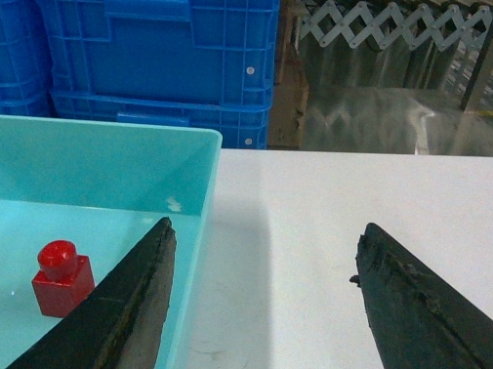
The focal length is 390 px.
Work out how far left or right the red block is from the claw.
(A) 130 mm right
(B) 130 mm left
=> (B)
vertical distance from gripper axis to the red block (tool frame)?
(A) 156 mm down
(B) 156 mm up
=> (A)
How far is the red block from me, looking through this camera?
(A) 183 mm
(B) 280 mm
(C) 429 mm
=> (B)
